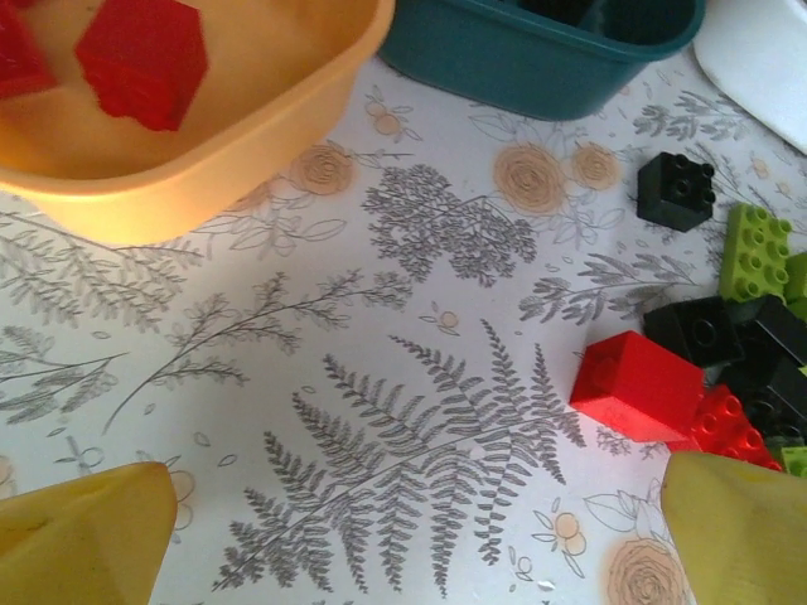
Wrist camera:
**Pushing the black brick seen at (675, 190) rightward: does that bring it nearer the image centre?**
No

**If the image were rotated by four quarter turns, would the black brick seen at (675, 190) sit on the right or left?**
Right

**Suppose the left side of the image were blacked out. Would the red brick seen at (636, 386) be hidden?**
No

